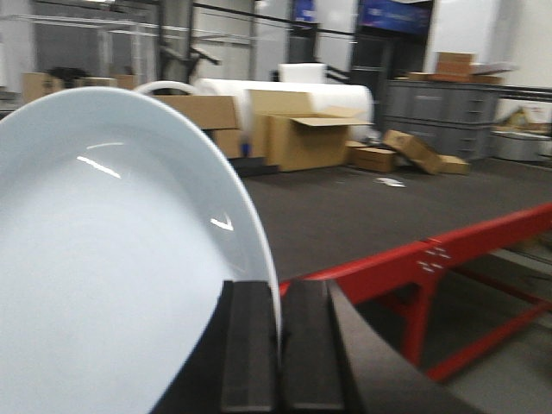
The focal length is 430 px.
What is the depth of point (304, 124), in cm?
192.4
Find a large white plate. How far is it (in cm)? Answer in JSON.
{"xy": [129, 219], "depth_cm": 17.6}
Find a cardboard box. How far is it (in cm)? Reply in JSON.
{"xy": [403, 142], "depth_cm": 200.4}
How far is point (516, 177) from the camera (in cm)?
210.2
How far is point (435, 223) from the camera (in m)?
1.34
